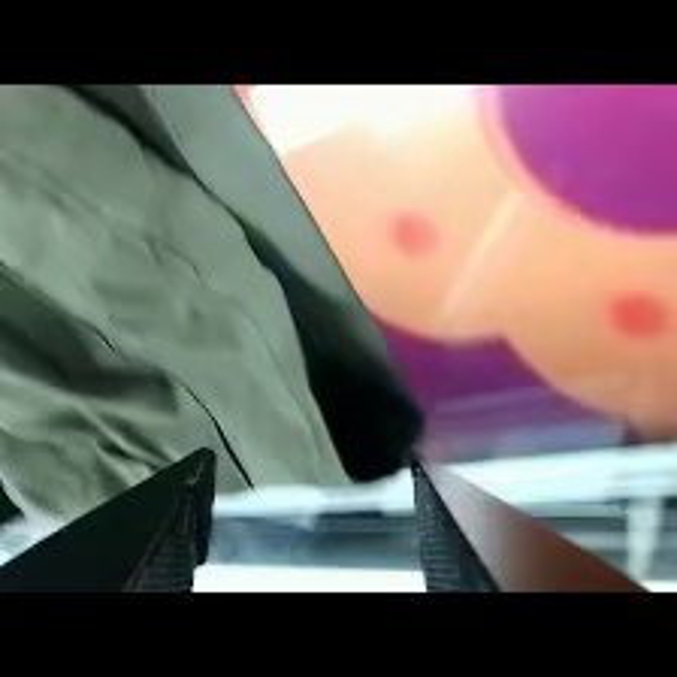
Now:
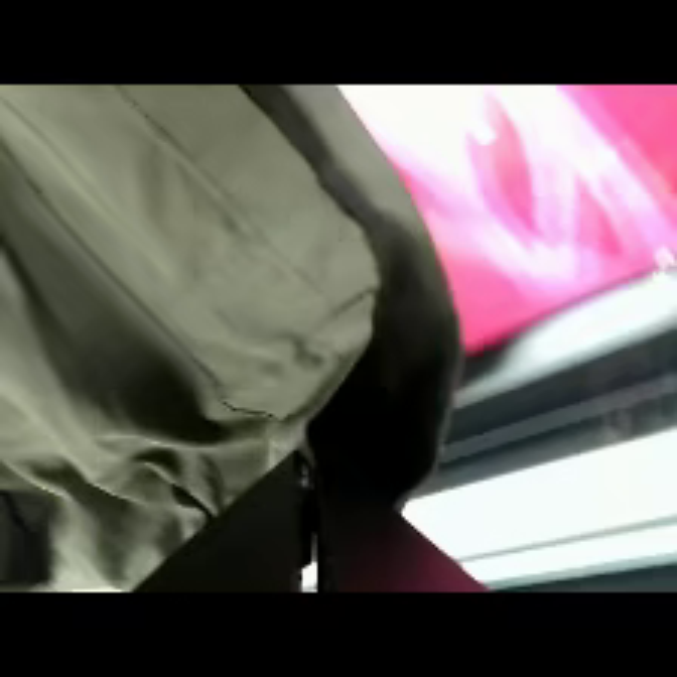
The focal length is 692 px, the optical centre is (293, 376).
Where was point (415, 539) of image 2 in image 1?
on the gripper
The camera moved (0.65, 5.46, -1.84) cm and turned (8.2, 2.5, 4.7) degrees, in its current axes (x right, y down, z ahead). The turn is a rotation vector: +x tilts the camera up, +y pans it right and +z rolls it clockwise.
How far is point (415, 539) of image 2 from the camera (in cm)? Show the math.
In image 1: it moves with the camera, so can't triangulate
Depth ≈ 11.6 cm
